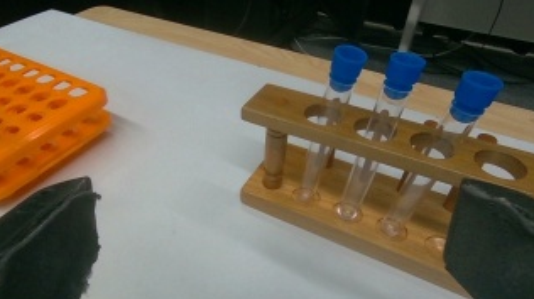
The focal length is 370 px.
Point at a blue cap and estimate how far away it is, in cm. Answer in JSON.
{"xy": [480, 85], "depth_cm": 15.6}
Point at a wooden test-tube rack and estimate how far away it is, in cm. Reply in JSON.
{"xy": [279, 108], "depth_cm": 21.7}
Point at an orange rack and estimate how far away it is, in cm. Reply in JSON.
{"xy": [34, 114], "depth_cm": 29.1}
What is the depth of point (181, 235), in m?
0.257
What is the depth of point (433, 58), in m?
1.738
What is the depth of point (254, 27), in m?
1.606
